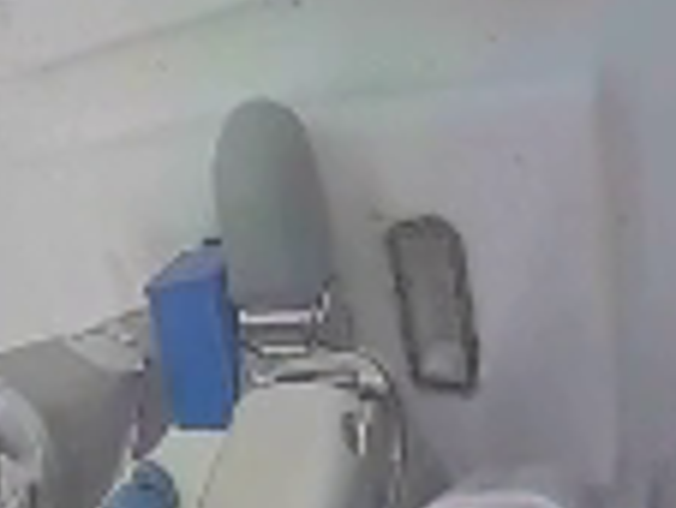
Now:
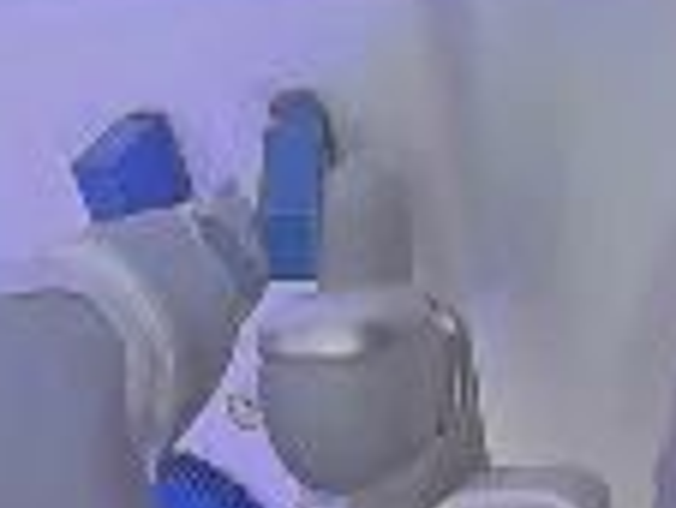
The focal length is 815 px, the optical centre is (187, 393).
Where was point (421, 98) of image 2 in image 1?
[584, 232]
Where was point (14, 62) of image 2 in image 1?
[61, 177]
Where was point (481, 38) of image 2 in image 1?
[654, 161]
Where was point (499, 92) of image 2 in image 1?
[671, 225]
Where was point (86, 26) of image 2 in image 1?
[155, 137]
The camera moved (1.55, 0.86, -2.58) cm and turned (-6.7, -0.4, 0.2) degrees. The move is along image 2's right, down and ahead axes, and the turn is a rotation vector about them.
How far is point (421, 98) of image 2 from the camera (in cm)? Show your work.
Match in image 1: (584, 232)
Lens distortion: too large to triangulate
Depth ≈ 12.0 cm
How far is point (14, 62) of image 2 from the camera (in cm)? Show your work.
Match in image 1: (61, 177)
Lens distortion: too large to triangulate
Depth ≈ 17.9 cm
